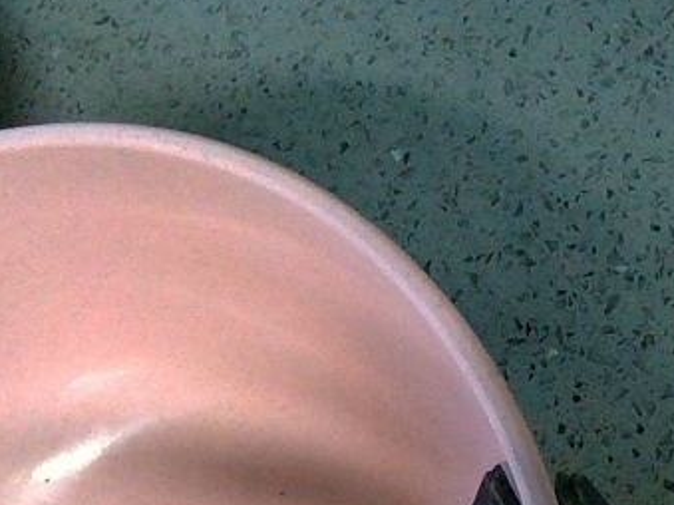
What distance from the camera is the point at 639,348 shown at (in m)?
0.140

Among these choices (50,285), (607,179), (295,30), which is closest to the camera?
(50,285)

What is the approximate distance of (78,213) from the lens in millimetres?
116

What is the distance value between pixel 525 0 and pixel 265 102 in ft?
0.200

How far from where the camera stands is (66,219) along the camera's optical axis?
11.7cm

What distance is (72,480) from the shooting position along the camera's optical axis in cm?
14.2

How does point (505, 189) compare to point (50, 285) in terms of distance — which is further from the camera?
point (505, 189)

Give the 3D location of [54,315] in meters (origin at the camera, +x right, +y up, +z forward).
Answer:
(-0.044, -0.010, 0.132)

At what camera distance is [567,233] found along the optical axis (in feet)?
0.497

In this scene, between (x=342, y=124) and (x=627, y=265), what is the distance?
68mm

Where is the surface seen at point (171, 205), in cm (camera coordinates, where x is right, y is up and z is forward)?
(-2.1, 0.6, 10.9)

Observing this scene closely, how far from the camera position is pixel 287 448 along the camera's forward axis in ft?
0.435

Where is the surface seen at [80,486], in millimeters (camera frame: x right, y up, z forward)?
(-44, -41, 142)

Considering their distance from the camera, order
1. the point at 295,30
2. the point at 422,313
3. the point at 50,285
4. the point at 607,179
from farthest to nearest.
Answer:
the point at 295,30 → the point at 607,179 → the point at 50,285 → the point at 422,313

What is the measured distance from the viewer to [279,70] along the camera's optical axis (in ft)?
0.604

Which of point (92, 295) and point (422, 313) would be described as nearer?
point (422, 313)

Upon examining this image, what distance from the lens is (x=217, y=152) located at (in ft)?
0.314

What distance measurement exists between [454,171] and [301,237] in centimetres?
7.3

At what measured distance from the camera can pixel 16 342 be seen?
13.5 centimetres

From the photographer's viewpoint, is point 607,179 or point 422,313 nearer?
point 422,313

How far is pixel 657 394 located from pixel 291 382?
6.6 centimetres

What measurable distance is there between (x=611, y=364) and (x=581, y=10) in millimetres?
76

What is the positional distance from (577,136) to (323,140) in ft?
0.178
